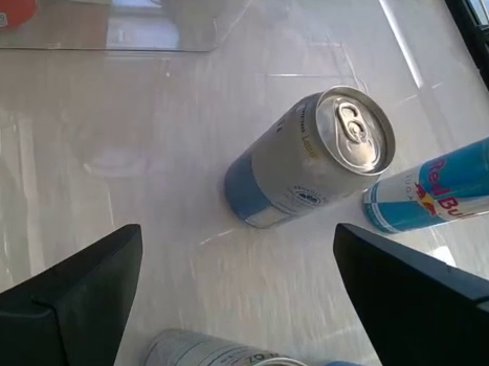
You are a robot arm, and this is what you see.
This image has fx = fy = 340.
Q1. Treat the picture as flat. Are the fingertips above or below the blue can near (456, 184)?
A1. below

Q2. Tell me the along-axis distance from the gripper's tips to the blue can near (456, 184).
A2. 5.2 in

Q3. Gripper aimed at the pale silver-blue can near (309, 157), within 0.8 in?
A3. no

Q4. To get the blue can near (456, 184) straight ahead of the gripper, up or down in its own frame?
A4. down

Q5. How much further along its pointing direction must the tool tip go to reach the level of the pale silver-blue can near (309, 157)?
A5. 3.0 in

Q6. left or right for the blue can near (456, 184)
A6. right

